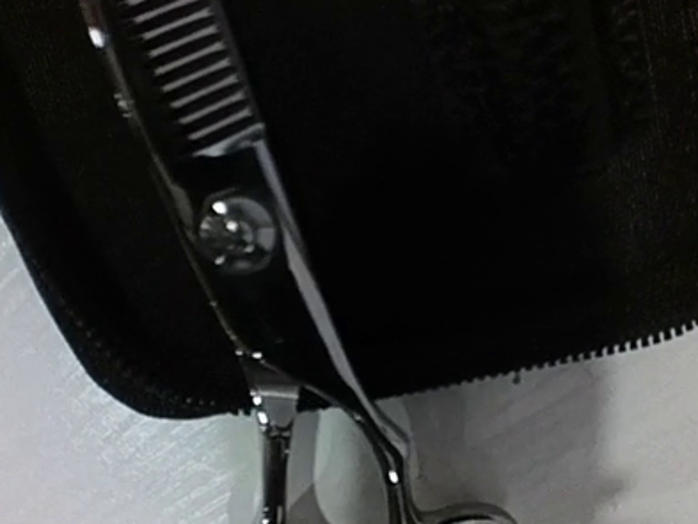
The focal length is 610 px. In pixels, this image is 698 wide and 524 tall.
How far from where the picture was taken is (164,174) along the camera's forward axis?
61 millimetres

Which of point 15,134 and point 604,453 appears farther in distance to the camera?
point 604,453

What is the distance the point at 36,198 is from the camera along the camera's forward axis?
0.224 ft

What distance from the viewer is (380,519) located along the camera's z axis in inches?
3.91

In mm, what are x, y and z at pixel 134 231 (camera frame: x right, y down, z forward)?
(-27, -4, 72)

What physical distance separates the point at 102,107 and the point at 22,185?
0.046 feet

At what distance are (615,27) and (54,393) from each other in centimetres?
9.7

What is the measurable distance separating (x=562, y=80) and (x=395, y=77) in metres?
0.020

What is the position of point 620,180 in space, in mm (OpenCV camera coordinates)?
(35, -11, 72)

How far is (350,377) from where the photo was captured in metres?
0.077

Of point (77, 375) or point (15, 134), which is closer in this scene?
point (15, 134)

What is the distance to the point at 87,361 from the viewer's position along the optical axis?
0.245 feet

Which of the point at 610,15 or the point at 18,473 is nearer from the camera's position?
the point at 610,15

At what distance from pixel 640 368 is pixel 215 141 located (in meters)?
0.073

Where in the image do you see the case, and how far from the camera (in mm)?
(581, 98), 67 mm

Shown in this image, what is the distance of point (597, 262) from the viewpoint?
0.254ft

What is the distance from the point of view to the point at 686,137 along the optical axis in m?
0.069

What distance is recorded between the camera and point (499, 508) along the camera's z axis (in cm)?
10.0
